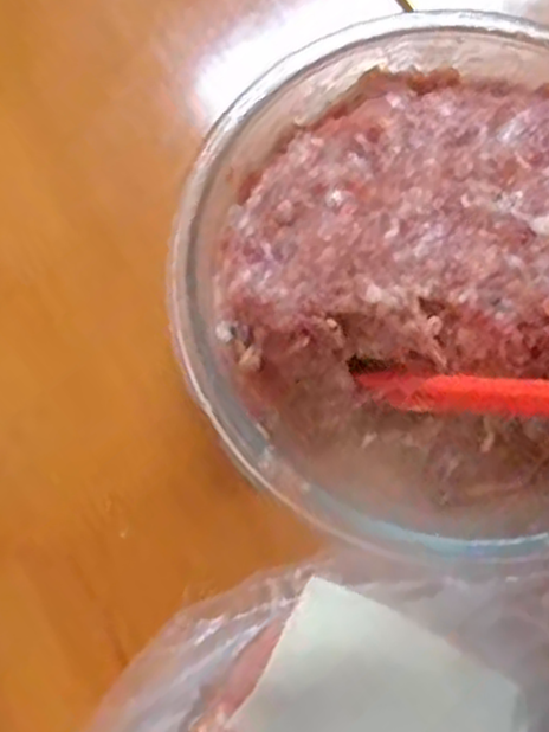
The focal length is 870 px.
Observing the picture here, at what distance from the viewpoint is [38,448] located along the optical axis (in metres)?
0.309

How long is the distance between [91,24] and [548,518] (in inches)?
10.65

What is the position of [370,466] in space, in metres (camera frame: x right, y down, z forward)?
(0.032, 0.031, 0.292)

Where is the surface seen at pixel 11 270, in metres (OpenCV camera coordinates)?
(-0.099, -0.037, 0.332)

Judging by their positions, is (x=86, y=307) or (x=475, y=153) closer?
(x=475, y=153)

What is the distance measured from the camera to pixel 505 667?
0.895 feet

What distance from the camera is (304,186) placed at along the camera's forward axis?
272mm

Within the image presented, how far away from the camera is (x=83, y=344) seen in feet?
1.050

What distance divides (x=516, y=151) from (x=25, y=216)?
19.0 centimetres

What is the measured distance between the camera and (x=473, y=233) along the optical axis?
0.839 feet

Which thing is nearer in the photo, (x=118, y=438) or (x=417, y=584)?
(x=417, y=584)

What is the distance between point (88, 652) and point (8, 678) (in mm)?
24

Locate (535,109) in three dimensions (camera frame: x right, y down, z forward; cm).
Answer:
(8.6, -8.4, 27.1)

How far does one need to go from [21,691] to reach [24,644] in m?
0.013

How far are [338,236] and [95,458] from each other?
116 millimetres

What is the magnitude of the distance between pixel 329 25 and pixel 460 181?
12.9 centimetres

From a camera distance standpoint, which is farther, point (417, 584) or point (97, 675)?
point (97, 675)

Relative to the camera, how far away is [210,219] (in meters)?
0.278

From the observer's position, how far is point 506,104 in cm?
27.2

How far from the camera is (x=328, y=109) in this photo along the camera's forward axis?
285mm

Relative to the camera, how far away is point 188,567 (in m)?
0.304
